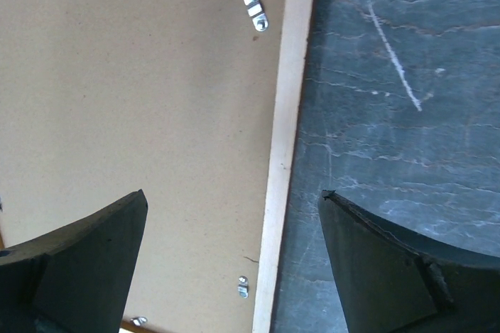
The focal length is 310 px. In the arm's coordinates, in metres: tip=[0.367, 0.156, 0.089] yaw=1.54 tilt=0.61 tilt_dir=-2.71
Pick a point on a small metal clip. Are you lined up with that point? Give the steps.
Small metal clip: at (260, 13)
Going straight down, the gripper lands at: (266, 150)
Offset right in the image ≈ -0.006 m
Offset up in the image ≈ 0.090 m
Image right, in the arm's axes = (cos(yaw), sin(yaw)) = (cos(1.54), sin(1.54)) = (0.031, 1.000)
Image up, in the arm's axes = (-sin(yaw), cos(yaw)) = (-1.000, 0.031)
Move = offset right × image right + offset up × image up = -0.006 × (0.031, 1.000) + 0.090 × (-1.000, 0.031) = (-0.090, -0.003) m
Target = tip + move = (0.367, 0.156) + (-0.090, -0.003) = (0.277, 0.153) m
Distance to move = √((-0.090)² + (-0.003)²) = 0.090 m
Lined up (within 0.02 m)? 0.090 ≥ 0.02, so no
